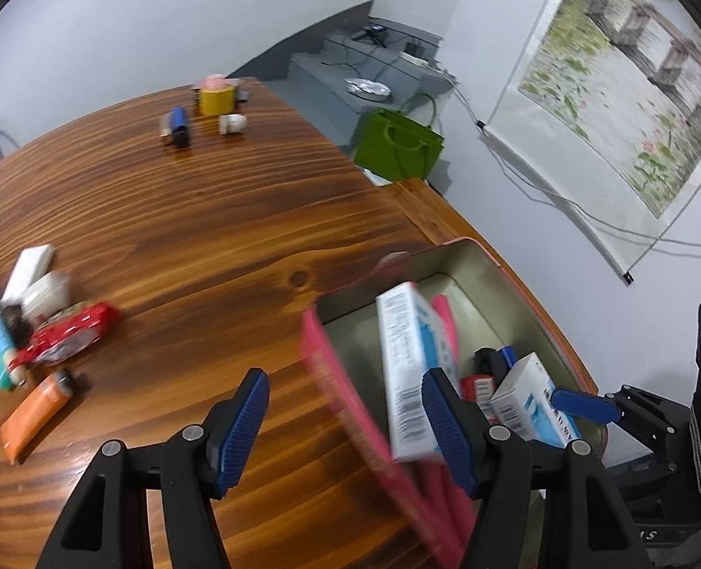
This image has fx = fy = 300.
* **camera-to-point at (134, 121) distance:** 37.8 cm
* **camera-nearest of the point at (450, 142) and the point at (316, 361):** the point at (316, 361)
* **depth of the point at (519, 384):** 18.3 cm
